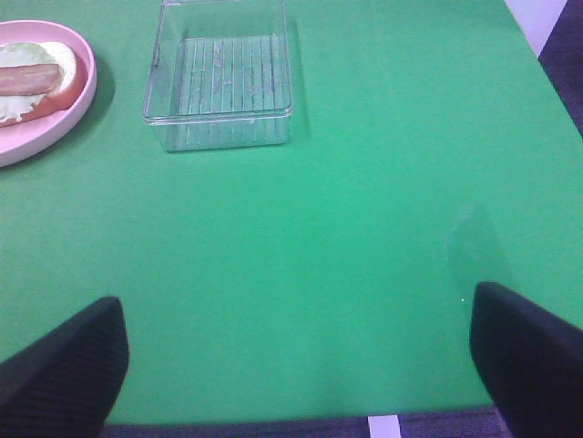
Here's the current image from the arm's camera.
- Is the gripper going to be short of the plate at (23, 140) even after moving 5.3 in in the direction it points? Yes or no?
- Yes
- How big is the sideways gap from the hand to the plate, and which way? [inches]
- 9.7 in left
